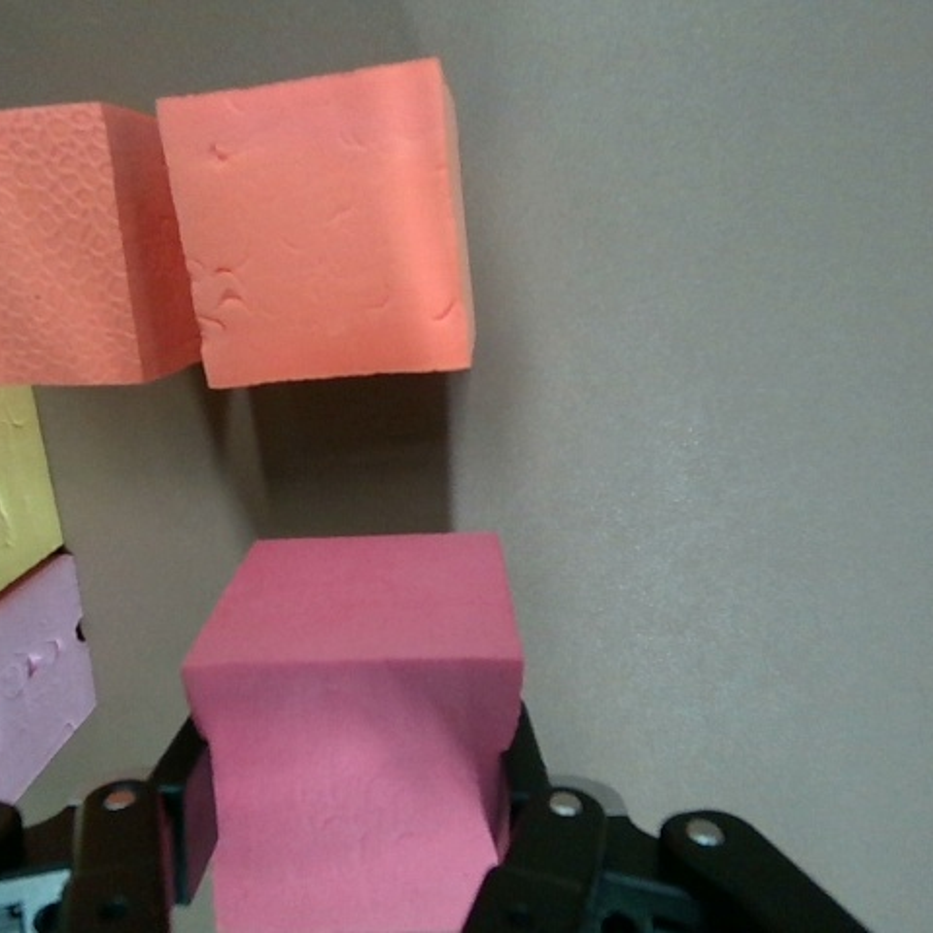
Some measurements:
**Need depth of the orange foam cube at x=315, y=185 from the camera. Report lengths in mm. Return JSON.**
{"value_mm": 154}

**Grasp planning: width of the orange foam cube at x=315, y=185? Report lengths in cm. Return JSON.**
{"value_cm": 6}

